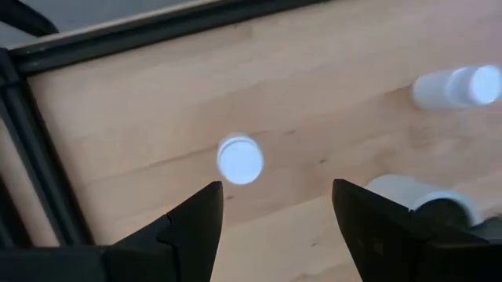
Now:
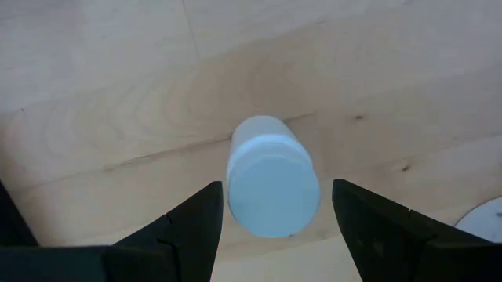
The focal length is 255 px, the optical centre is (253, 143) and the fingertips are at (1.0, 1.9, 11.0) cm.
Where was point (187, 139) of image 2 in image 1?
[188, 149]
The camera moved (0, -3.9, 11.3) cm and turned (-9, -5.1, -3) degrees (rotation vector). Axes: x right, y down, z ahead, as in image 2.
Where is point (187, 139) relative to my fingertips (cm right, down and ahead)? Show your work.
Same point in image 1: (188, 149)
Lens distortion: small
Without the rotation = (188, 149) rotated by (9, 5.1, 3) degrees = (212, 106)
Disparity in y = 106 - 139 = -33 px
Pixels from centre = 106 - 143 = -37 px
Depth = (focal length * move down - pixels from centre * move ahead) / disparity = (255 * (-3.9) - (-37) * 11.3) / (-33) = (-994.5 - (-418.1)) / (-33) = -576.4 / (-33) = 17.5 cm
Right of the camera = (x - centre x) * depth / focal length = (187 - 253) * 17.5 / 255 = -4.5 cm
Down from the camera = (y - centre y) * depth / focal length = (139 - 143) * 17.5 / 255 = -0.3 cm
Offset = (right, down, depth) - fingertips = (-4.5, -0.3, 17.5) - (1.0, 1.9, 11.0) = (-5.5, -2.2, 6.5) cm
Between the fingers? no
